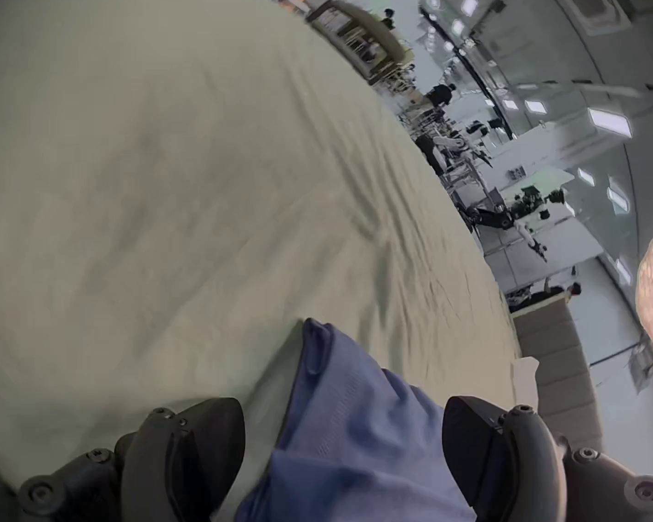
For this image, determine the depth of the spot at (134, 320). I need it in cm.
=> 8.8 centimeters
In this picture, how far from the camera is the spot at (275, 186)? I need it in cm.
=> 19.1 centimeters
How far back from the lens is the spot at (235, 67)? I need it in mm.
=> 227 millimeters
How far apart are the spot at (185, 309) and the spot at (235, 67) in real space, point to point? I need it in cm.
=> 26.6 centimeters
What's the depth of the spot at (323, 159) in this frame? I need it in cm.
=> 26.5 centimeters
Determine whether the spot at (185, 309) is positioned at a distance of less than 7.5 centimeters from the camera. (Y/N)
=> N
